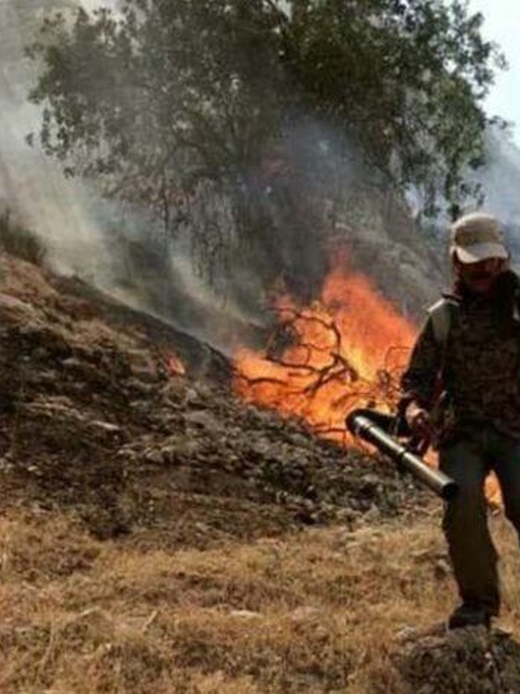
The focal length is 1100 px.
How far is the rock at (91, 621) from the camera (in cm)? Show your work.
Edge pixels: (64, 619), (116, 627)
True span ≈ 22.0 cm
Span in the image = √((116 − 64)² + (627 − 619)²) = 53 px
Distance from the camera = focal length × true span ÷ span in the image = 1100 × 22.0 ÷ 53 = 456.6 cm
